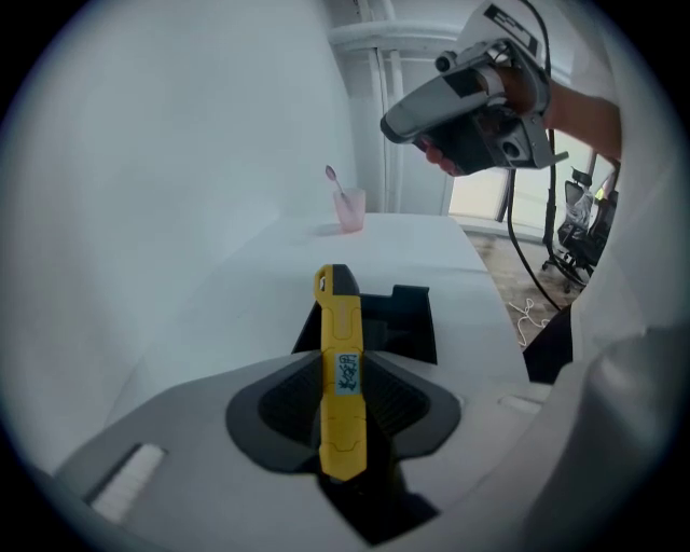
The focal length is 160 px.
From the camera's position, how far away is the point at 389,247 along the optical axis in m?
0.38

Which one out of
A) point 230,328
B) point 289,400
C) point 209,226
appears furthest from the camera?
point 209,226

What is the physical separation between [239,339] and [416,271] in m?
0.34

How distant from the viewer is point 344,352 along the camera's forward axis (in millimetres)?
98

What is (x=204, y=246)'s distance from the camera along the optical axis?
339mm

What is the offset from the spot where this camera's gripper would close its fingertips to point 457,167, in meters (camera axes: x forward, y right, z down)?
(0.010, 0.102, -0.157)

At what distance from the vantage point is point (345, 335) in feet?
0.33

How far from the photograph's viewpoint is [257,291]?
0.31 meters

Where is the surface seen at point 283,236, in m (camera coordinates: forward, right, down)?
(0.477, -0.183, -0.120)

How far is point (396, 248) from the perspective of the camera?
37.0 cm

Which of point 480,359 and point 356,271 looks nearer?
point 480,359

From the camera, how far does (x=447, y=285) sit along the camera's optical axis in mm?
269

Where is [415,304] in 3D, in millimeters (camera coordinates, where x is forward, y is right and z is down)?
(202, 96, 38)

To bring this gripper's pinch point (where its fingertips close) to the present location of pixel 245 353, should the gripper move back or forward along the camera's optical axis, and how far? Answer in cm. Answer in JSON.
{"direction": "forward", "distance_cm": 10.2}

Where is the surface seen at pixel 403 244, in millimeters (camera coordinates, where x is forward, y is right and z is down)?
(381, 149, -77)

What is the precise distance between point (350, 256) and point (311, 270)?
95 mm

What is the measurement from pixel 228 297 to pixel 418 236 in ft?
1.57

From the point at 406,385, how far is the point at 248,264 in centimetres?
42.9

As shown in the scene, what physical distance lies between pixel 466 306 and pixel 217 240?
0.58 m

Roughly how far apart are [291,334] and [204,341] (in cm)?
17.1

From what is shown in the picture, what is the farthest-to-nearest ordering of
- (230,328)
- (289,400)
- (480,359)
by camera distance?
(230,328)
(480,359)
(289,400)

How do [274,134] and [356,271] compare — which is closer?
[356,271]

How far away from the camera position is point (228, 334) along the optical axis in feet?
0.78

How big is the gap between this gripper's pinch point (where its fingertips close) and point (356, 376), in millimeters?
19

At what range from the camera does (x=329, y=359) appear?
97 mm

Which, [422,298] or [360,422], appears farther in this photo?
[422,298]

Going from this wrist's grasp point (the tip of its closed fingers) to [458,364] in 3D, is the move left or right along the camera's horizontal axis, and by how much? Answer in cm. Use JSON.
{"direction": "right", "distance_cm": 14.1}
